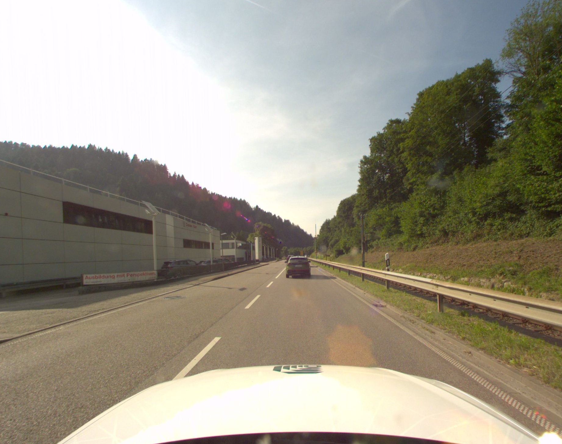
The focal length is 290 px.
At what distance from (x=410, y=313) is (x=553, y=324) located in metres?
3.60

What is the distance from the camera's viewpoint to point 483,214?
23.2 m

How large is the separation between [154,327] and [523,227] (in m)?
21.8

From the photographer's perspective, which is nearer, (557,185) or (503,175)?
(557,185)

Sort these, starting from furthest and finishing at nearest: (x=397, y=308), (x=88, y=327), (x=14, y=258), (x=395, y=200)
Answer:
(x=395, y=200) → (x=14, y=258) → (x=397, y=308) → (x=88, y=327)

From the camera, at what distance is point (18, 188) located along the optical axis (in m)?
17.9

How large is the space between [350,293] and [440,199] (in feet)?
89.6

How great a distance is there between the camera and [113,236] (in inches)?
1012

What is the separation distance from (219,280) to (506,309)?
16160 mm

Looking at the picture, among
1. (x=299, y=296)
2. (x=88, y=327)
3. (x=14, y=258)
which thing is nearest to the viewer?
(x=88, y=327)

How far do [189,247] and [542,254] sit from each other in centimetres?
4023

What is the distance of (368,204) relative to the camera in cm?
7147

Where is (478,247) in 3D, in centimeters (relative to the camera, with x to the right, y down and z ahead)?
(1431, 181, 2066)

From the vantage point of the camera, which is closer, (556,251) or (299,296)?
(299,296)

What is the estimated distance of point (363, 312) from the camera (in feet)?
24.6

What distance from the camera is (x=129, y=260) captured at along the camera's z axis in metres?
27.5

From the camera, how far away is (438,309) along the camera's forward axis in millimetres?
6419

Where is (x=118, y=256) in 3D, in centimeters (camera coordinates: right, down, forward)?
(-1400, 305, 2598)

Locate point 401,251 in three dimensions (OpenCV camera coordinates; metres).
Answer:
(16.71, 4.04, 39.94)

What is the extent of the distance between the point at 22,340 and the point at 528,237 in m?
22.7

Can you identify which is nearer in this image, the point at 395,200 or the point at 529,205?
the point at 529,205

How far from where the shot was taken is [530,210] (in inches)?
686

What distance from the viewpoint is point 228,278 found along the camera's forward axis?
66.1 feet
